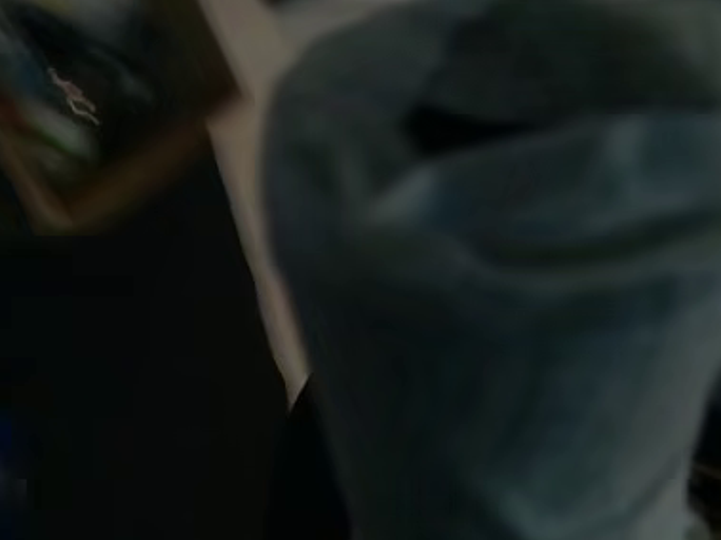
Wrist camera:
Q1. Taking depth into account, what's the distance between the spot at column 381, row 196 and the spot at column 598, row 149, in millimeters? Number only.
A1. 17

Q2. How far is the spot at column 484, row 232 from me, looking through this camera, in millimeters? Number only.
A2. 60

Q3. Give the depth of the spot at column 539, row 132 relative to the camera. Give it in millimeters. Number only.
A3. 62

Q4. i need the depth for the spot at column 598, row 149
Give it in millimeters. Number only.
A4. 59

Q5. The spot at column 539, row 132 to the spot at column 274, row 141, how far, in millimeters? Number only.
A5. 23

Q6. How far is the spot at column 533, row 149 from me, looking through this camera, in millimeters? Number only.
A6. 60

